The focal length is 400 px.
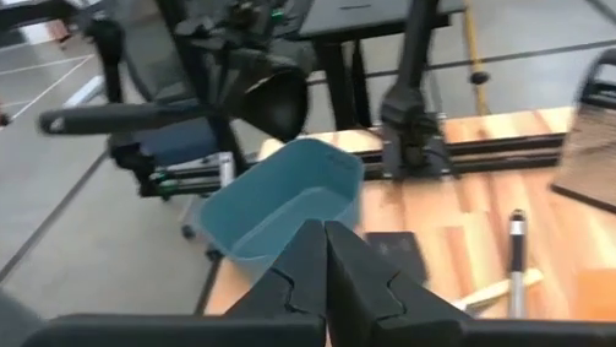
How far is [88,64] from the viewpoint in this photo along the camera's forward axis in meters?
4.683

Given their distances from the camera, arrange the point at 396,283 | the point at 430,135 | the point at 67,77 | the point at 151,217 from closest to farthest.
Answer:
the point at 396,283 → the point at 430,135 → the point at 151,217 → the point at 67,77

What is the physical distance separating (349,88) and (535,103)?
1.561m

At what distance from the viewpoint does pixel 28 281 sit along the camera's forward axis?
2.034m

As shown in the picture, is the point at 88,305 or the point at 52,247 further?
the point at 52,247

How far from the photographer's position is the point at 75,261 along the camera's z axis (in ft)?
6.835

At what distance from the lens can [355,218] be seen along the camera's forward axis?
0.710 m

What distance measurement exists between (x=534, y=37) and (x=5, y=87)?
563.0 centimetres

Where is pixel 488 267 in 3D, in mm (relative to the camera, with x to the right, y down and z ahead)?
(274, 143, 617)

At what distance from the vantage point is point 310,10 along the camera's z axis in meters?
1.301

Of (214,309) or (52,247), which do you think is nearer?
(214,309)

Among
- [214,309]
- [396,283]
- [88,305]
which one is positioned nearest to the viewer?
[396,283]

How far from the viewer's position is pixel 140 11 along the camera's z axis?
6.107ft

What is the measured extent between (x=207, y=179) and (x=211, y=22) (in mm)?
505

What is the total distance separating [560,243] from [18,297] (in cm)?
235.9

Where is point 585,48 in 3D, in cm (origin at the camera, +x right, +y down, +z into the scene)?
(181.1, -81.6, 264.1)

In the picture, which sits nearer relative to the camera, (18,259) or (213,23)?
(213,23)

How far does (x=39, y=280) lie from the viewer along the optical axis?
2.024m

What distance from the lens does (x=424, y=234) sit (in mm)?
691

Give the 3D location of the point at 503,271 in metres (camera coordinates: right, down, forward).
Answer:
(0.294, 0.147, 0.608)

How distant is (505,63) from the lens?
8.934 feet

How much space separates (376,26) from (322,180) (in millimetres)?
539

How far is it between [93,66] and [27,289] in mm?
3358
